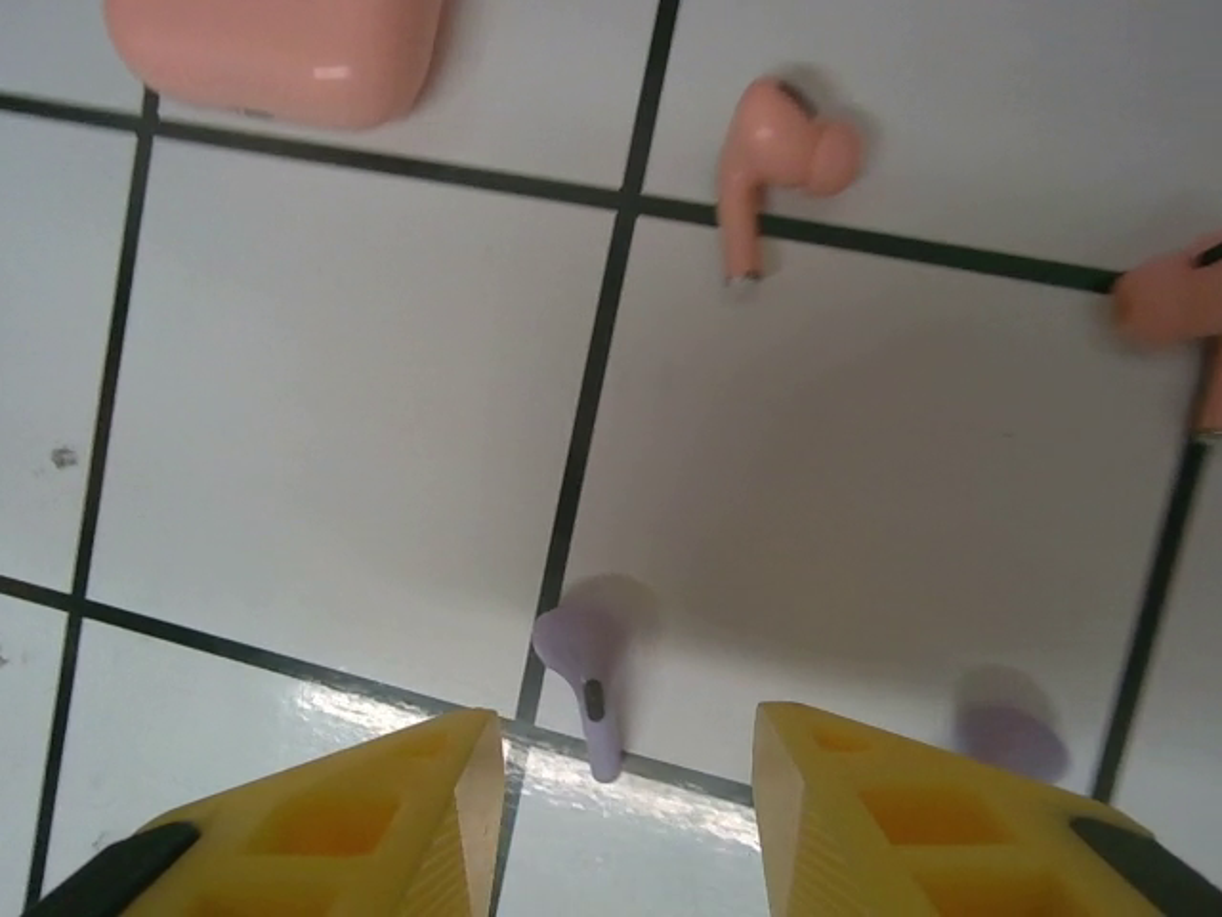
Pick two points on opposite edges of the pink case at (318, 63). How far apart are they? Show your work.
Actual size ≈ 5.6 cm
Edge pixels: (126, 63), (428, 63)
Size in the image = 428 − 126 = 302 px
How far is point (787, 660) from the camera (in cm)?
13.4
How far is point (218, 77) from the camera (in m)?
0.130
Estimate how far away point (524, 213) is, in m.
0.138
